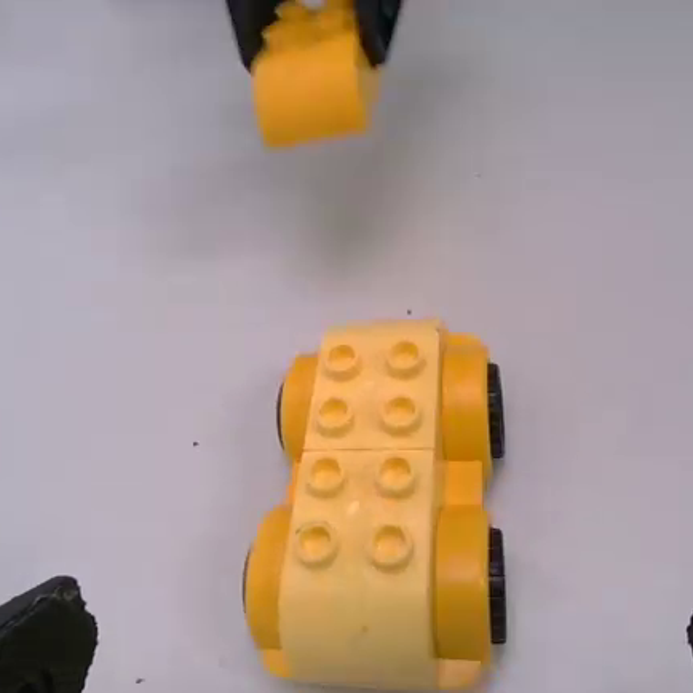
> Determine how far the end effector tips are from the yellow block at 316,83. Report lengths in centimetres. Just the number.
14.4
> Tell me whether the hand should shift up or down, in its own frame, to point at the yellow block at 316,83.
up
